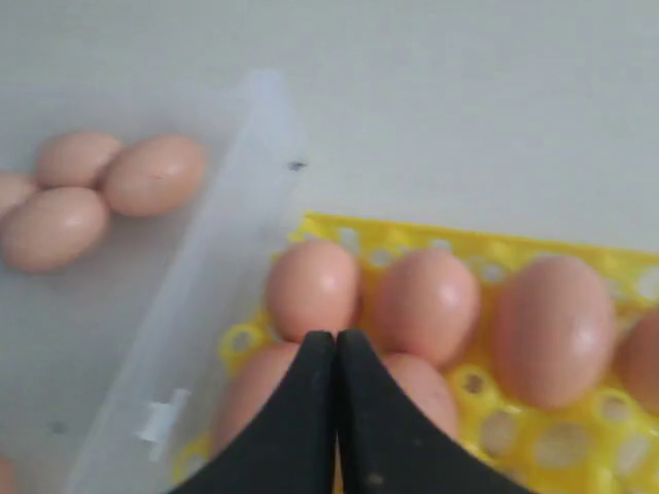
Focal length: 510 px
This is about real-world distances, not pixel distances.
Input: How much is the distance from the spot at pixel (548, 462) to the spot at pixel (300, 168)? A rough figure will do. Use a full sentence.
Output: The segment joining the spot at pixel (548, 462) and the spot at pixel (300, 168) has a length of 208 mm.
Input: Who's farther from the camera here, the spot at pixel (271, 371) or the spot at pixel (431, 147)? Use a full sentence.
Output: Between the spot at pixel (271, 371) and the spot at pixel (431, 147), the object deeper in the scene is the spot at pixel (431, 147).
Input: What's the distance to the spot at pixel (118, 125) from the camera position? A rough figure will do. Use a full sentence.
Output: The spot at pixel (118, 125) lies at roughly 359 mm from the camera.
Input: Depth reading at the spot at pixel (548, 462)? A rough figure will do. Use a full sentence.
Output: The image puts the spot at pixel (548, 462) at a depth of 176 mm.
